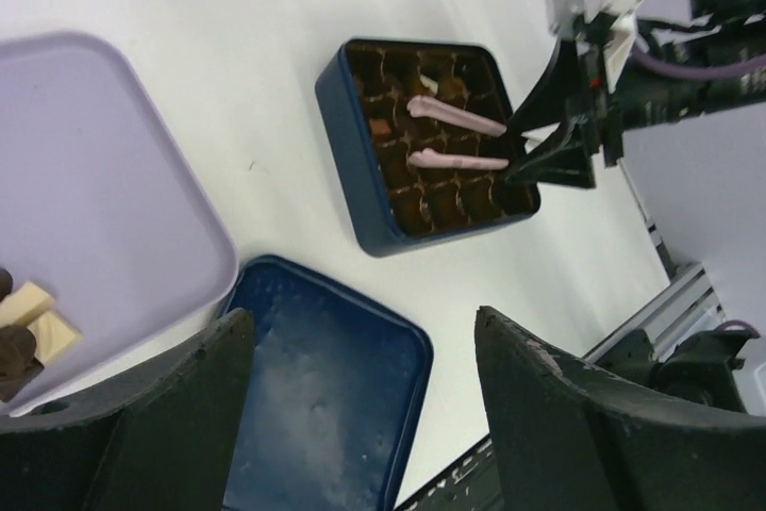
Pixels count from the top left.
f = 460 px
Query: Which border of the image, right or left, is farther from the tray at (55, 194)?
Result: Right.
Query: If you kept only the pixel columns with index below width / 2, would the tray at (55, 194) still be visible?
Result: Yes.
